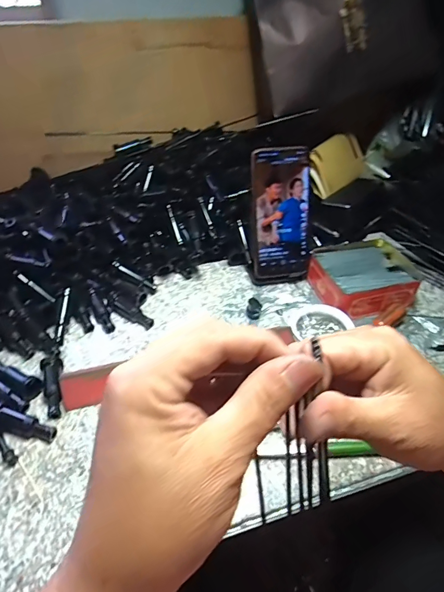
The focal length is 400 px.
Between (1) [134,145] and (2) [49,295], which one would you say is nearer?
(2) [49,295]

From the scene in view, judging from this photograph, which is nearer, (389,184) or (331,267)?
(331,267)

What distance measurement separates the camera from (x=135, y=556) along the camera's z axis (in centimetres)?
13.1

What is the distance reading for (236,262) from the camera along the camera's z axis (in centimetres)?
60.1

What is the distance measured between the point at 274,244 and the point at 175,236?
0.148m

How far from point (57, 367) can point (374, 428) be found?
0.355 metres

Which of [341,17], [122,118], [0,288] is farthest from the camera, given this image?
[122,118]

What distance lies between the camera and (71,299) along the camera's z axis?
51.2cm

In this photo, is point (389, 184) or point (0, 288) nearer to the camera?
point (0, 288)

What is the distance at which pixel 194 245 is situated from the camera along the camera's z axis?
60.0 cm

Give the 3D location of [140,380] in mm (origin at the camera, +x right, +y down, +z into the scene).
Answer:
(-30, 31, 147)

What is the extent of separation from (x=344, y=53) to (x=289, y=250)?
338mm

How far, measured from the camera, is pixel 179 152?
0.639 m

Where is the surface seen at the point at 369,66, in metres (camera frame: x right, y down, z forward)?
(0.283, -0.439, 0.766)

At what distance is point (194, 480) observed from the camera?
13.8 centimetres

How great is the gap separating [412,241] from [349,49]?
1.026 ft

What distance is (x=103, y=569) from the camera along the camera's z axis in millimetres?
133

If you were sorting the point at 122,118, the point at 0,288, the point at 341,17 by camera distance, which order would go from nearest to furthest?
the point at 0,288 → the point at 341,17 → the point at 122,118

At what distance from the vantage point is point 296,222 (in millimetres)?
547

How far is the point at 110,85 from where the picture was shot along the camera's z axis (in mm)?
658

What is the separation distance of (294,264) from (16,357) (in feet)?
1.229

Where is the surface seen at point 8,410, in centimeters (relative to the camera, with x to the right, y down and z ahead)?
(-21.0, 11.3, 39.4)

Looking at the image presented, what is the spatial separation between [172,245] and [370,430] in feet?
1.466
